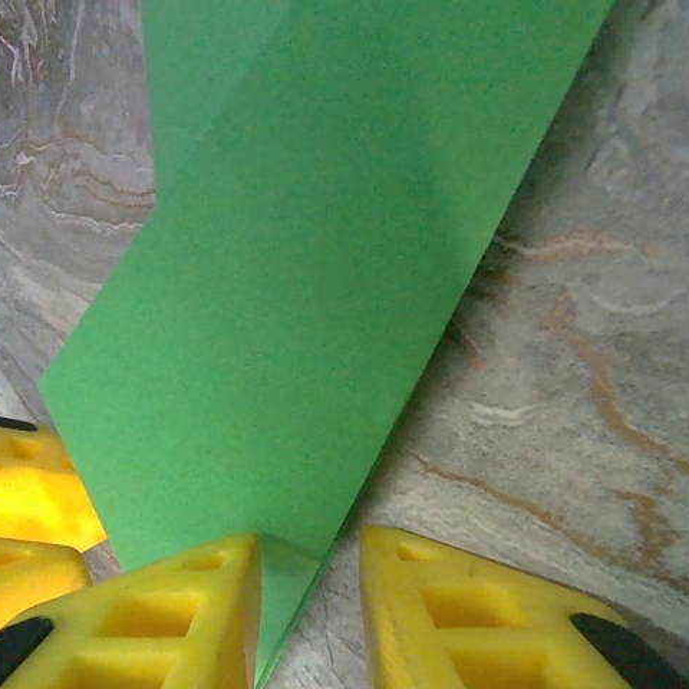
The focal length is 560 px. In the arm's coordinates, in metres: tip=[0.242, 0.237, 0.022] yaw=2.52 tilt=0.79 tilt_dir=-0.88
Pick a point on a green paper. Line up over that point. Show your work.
Green paper: at (342, 164)
Going straight down, the gripper lands at: (311, 557)
Error right in the image ≈ 0.009 m
Error up in the image ≈ 0.063 m
Image right, in the arm's axes = (cos(yaw), sin(yaw)) = (cos(2.52), sin(2.52)) = (-0.813, 0.582)
Image up, in the arm's axes = (-sin(yaw), cos(yaw)) = (-0.582, -0.813)
Move = error right × image right + error up × image up = 0.009 × (-0.813, 0.582) + 0.063 × (-0.582, -0.813) = (-0.044, -0.046) m
New position = tip + move = (0.242, 0.237) + (-0.044, -0.046) = (0.198, 0.191) m
Length of the move = √((-0.044)² + (-0.046)²) = 0.064 m
Already lined up (within 0.02 m)? 0.064 ≥ 0.02, so no
